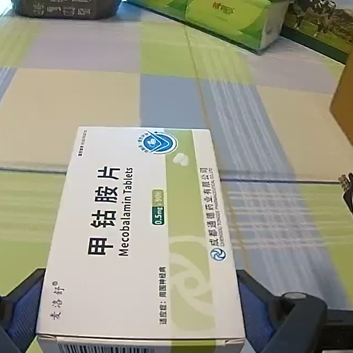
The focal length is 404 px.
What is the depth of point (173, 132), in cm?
20.2
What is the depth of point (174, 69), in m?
0.49
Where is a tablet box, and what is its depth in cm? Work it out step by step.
Position in the image: (145, 235)
Opposite edges: (50, 245), (231, 248)
Span in pixels = √((231 − 50)² + (248 − 245)²) = 181 px
Real span ≈ 6.8 cm
Distance = focal length × real span ÷ span in pixels = 404 × 6.8 ÷ 181 = 15.2 cm
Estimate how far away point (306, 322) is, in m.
0.09
